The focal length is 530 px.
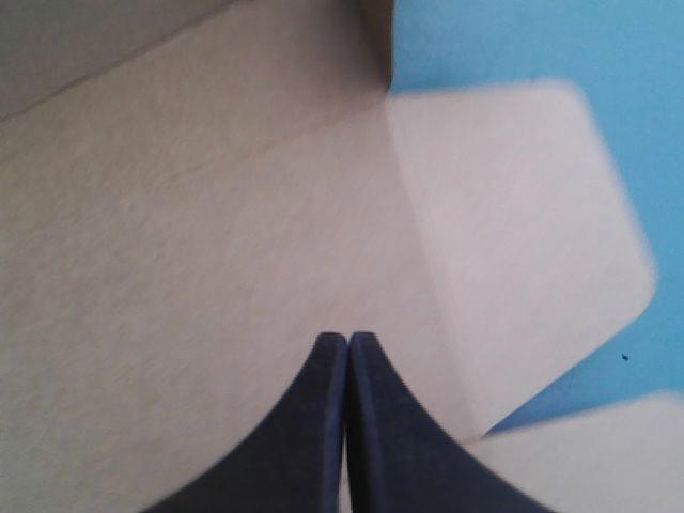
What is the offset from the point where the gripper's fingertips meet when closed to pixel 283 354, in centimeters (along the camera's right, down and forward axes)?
(-3.4, 3.9, 18.4)

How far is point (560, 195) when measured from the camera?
1.120 ft

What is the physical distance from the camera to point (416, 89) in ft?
1.246

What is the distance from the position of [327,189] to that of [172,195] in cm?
10.3

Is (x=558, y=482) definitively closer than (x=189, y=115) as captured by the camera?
Yes

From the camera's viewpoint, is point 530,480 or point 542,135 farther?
point 542,135

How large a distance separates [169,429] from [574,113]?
0.327m

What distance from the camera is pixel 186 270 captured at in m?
0.329

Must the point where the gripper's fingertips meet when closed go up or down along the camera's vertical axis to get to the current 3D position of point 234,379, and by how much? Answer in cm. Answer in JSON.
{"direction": "down", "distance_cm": 5.3}

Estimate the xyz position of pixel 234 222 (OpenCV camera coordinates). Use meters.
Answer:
(-0.069, -0.006, 0.340)

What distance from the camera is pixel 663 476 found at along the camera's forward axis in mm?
276

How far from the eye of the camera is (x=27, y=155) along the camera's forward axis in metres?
0.365

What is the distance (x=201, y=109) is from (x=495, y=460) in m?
0.290

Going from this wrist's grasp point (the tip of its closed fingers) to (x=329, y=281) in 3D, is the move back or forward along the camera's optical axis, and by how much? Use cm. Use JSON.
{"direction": "forward", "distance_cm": 19.9}

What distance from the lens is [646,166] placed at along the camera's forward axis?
34.8 cm

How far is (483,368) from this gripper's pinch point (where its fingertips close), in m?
0.199

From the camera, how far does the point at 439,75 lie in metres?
0.384

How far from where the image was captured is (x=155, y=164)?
359 millimetres

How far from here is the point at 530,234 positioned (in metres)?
0.330

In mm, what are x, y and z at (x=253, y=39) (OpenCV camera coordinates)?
(-65, -144, 396)

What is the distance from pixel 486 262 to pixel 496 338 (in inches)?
1.82

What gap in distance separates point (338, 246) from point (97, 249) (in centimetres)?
15.3

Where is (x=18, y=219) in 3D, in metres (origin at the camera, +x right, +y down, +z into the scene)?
(-0.210, -0.008, 0.348)

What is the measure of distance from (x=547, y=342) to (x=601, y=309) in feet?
0.127
